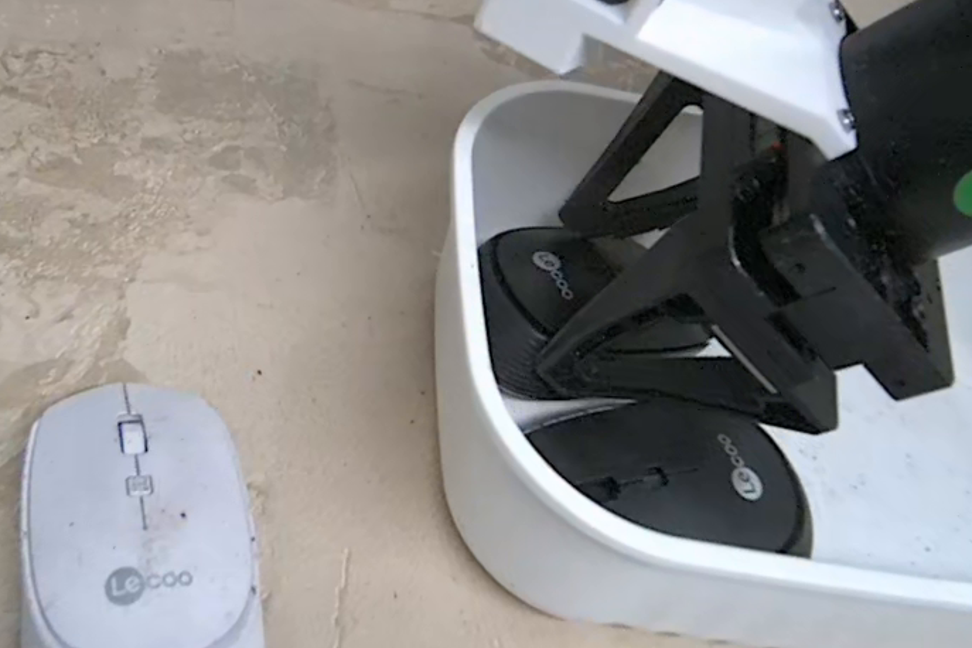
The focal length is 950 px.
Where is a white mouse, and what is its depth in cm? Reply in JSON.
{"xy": [139, 534], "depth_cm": 22.7}
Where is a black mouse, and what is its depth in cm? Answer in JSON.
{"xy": [686, 469], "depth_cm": 26.4}
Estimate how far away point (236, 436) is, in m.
0.28
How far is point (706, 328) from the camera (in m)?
0.26
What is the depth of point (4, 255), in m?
0.30
